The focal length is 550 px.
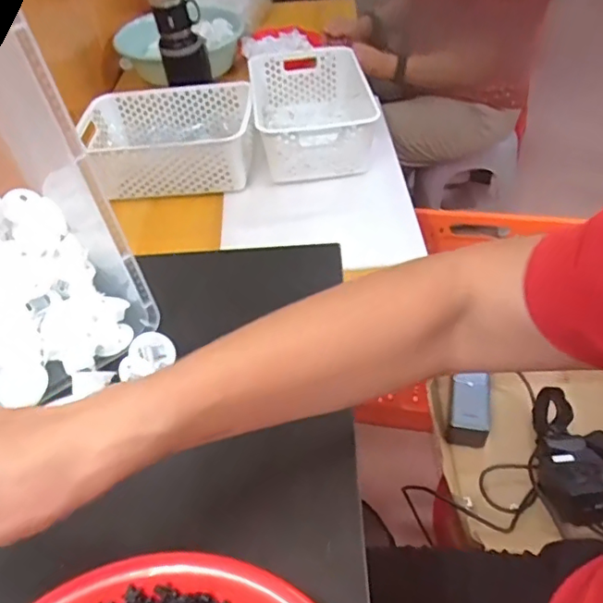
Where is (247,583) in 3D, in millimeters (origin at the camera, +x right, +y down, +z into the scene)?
(-28, 147, 289)

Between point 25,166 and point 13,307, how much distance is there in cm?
12.2

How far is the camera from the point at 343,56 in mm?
1079

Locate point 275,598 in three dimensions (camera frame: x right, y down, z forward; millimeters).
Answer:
(-14, 152, 283)

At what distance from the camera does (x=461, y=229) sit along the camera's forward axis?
1.325 m

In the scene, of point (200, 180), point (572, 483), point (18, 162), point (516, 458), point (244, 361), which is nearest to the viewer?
point (244, 361)

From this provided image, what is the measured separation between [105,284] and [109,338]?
0.205 ft

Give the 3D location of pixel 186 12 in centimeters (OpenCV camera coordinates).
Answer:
(-21.9, -55.0, 105.4)

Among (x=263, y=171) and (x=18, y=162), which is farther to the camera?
(x=263, y=171)

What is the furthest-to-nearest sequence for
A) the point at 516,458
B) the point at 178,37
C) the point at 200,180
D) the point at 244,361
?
1. the point at 178,37
2. the point at 200,180
3. the point at 516,458
4. the point at 244,361

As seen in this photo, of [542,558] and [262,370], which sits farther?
[542,558]

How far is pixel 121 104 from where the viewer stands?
1.054m

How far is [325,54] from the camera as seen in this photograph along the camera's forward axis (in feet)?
3.606

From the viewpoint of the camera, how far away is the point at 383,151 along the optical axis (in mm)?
965

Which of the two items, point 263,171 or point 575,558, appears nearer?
point 575,558

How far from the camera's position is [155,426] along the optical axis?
0.832 ft

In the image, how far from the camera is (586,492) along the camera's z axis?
64.5 cm

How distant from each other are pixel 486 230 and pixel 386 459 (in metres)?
0.605

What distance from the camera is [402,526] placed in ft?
3.468

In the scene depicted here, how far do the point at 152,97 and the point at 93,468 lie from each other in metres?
0.949

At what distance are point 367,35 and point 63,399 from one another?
4.540 feet

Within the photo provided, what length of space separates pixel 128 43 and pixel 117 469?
1237 millimetres

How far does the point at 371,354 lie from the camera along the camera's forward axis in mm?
296
